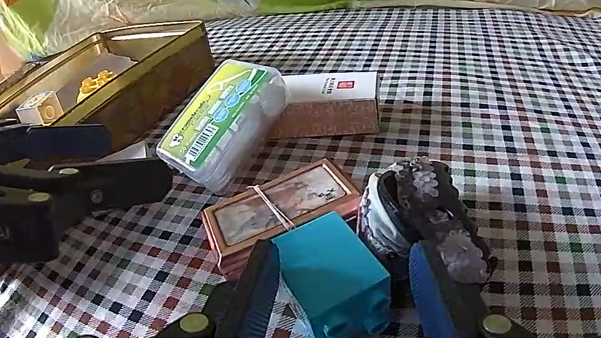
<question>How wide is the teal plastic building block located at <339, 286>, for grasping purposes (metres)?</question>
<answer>Around 0.030 m</answer>
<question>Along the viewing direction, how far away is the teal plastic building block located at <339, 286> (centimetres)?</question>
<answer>Around 11.8 cm</answer>
